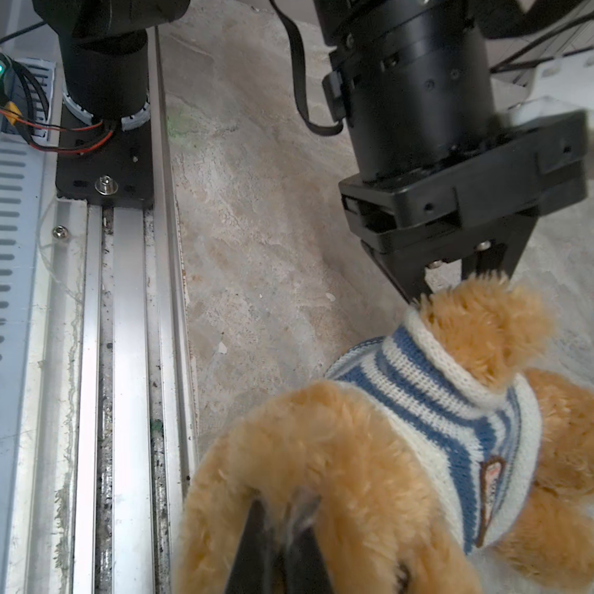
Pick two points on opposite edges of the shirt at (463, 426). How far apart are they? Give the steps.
Real size: about 10.2 cm
Edge pixels: (391, 334), (524, 503)
Size in the image = sqrt((524 - 391)^2 + (503 - 334)^2) = 215 px
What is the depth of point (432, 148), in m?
0.136
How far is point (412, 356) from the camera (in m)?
0.144
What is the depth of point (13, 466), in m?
0.194
